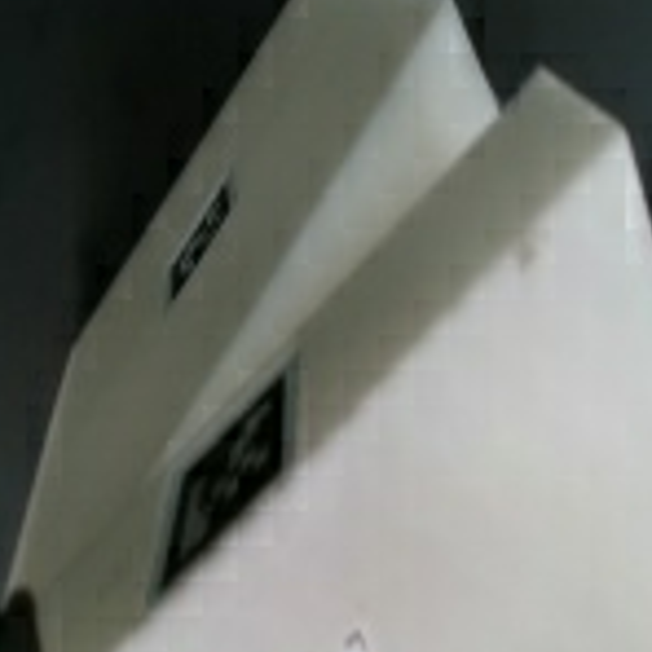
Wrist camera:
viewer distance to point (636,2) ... 276 millimeters
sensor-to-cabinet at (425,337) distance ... 87 millimeters
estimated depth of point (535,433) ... 89 millimeters
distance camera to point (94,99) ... 245 millimeters
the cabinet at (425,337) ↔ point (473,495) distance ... 14 millimeters
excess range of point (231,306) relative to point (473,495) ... 46 millimeters
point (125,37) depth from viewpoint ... 243 millimeters
